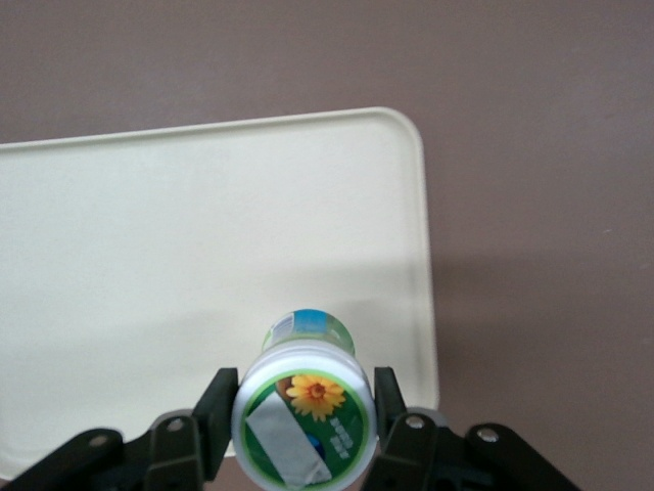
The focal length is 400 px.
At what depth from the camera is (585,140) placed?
1.029 feet

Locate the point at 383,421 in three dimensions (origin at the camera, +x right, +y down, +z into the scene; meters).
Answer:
(0.015, 0.052, 0.116)

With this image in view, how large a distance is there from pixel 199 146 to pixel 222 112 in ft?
0.104

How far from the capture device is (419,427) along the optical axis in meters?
0.102

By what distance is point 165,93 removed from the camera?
0.298 m

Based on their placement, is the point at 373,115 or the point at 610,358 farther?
the point at 610,358

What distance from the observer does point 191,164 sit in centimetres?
30.5

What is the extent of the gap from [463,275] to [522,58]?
0.578 feet

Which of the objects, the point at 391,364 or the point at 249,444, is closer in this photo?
the point at 249,444

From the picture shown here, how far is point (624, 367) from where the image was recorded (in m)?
0.341

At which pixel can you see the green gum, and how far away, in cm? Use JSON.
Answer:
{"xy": [307, 409], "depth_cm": 13.7}

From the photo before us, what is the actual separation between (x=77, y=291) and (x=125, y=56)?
0.611 ft

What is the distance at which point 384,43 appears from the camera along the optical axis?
0.980 ft

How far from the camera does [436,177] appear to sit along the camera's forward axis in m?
0.314

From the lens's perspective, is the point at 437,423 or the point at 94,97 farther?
the point at 94,97

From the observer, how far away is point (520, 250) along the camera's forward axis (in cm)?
32.4

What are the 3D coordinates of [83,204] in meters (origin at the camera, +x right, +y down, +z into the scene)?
(-0.194, -0.033, 0.305)

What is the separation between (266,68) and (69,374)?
0.295 m
